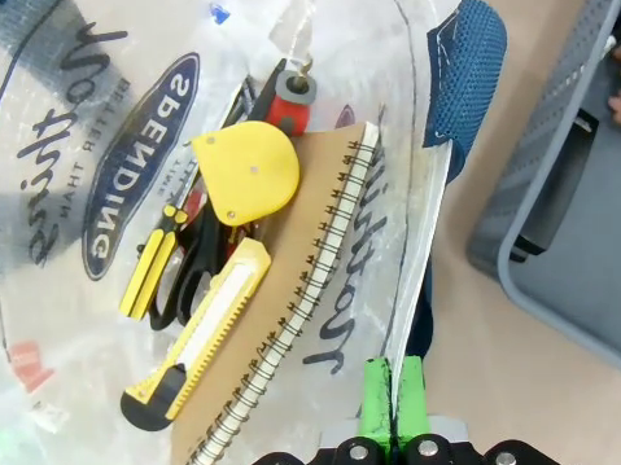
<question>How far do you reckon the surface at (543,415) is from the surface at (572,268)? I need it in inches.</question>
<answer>5.3 inches</answer>
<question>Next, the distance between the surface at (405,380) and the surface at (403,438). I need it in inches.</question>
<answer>0.9 inches</answer>
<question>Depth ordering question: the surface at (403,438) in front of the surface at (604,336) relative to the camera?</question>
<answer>yes</answer>
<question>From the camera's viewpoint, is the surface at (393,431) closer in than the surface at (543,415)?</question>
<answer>yes</answer>
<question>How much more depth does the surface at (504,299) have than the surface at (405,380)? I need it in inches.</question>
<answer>9.1 inches</answer>
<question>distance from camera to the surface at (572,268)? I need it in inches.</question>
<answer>13.3 inches</answer>
